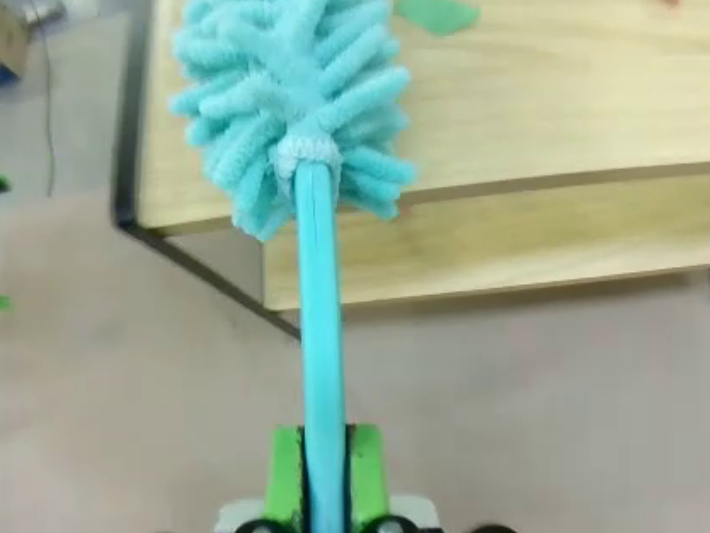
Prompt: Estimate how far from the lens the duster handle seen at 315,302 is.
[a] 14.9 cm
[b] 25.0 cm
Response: a

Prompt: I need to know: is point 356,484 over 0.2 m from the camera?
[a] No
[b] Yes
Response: a

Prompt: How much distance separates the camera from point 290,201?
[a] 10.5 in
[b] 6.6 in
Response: b

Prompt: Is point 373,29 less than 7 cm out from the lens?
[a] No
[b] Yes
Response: a

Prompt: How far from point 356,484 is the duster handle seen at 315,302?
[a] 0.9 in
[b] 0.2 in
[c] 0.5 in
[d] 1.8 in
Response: d

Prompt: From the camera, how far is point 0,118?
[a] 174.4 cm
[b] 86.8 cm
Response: a

